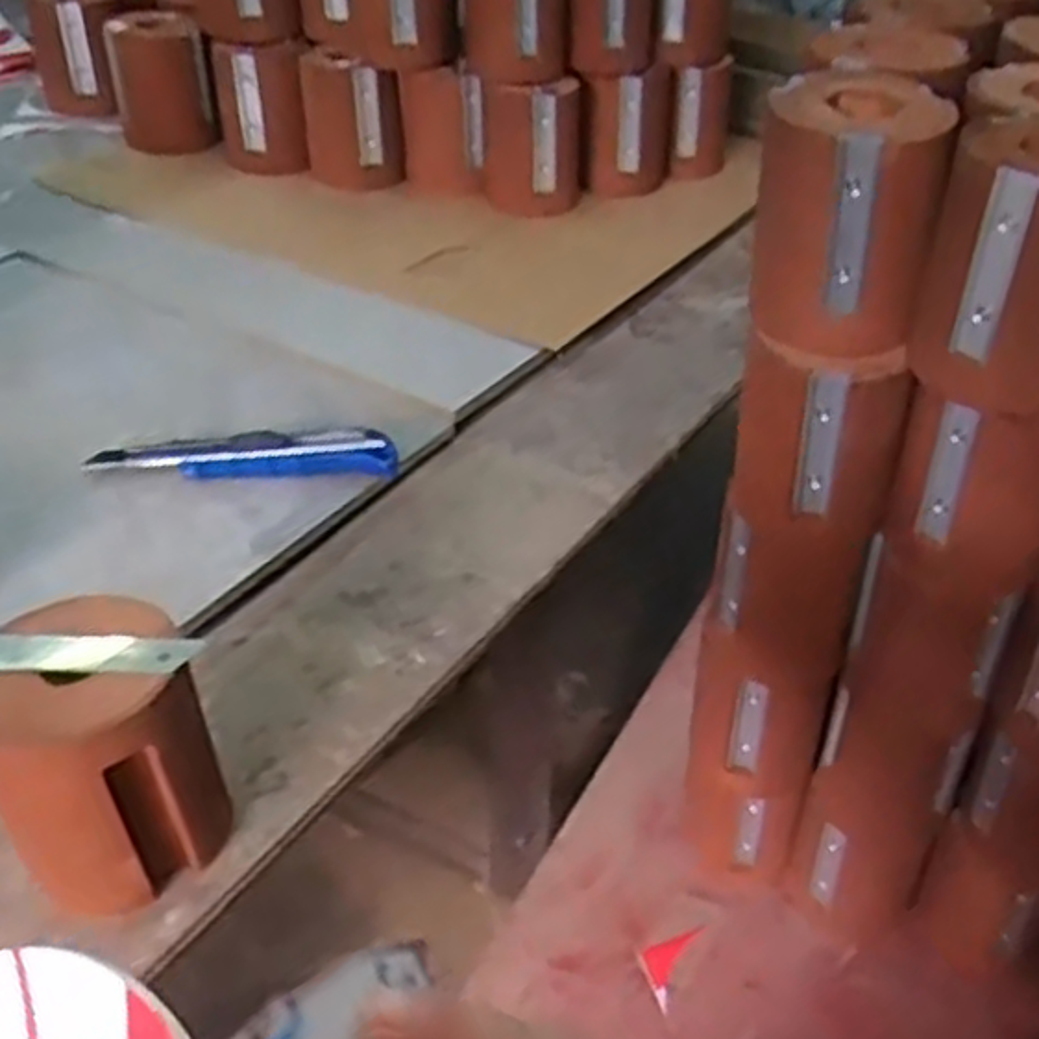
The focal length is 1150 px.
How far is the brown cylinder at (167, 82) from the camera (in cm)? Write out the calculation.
Endpoints: (149, 9), (171, 155)
Real span ≈ 12.7 cm
Span in pixels = √((171 - 149)² + (155 - 9)²) = 148 px
Distance = focal length · real span / span in pixels = 1150 · 12.7 / 148 = 98.7 cm
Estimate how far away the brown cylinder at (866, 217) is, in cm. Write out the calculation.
Endpoints: (870, 72), (808, 355)
Real span ≈ 12.7 cm
Span in pixels = √((870 - 808)² + (355 - 72)²) = 290 px
Distance = focal length · real span / span in pixels = 1150 · 12.7 / 290 = 50.4 cm
